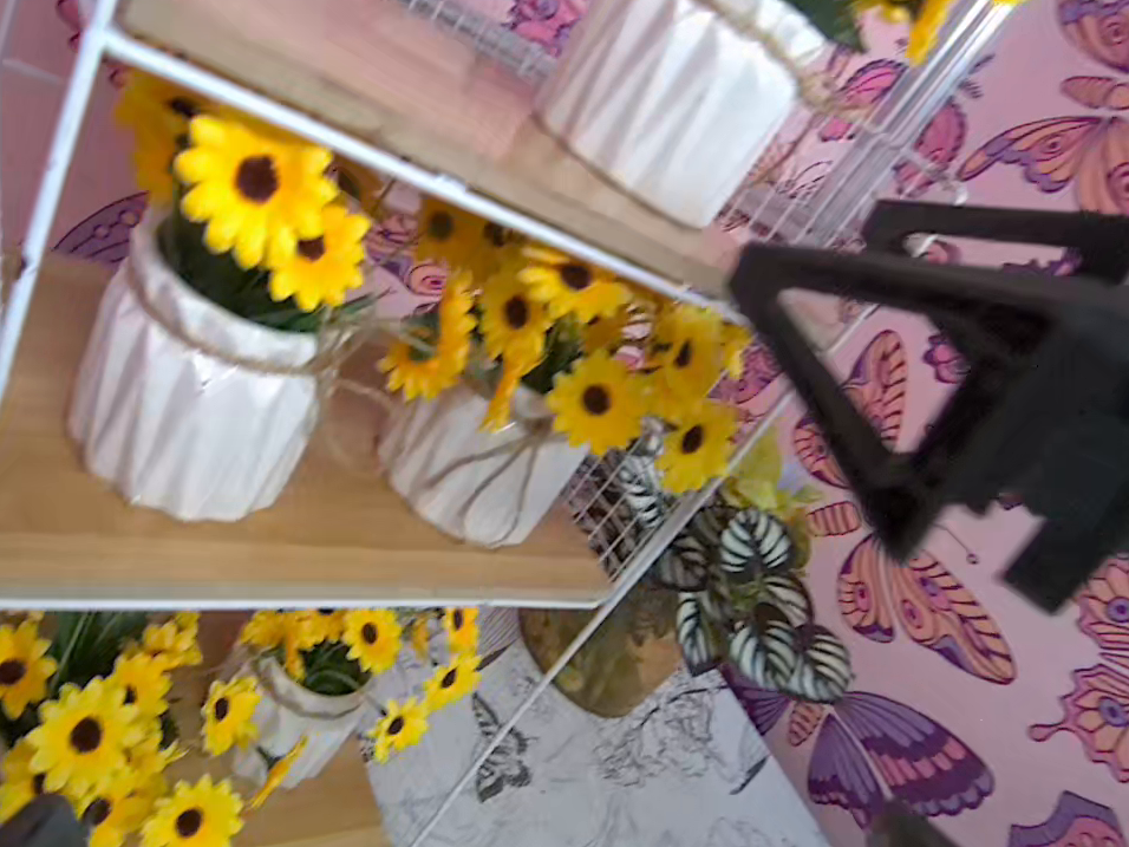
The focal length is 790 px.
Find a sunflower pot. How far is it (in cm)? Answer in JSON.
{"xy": [673, 90], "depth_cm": 28.6}
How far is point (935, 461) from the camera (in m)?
0.171
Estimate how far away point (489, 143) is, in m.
0.228
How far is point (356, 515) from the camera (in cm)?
33.9
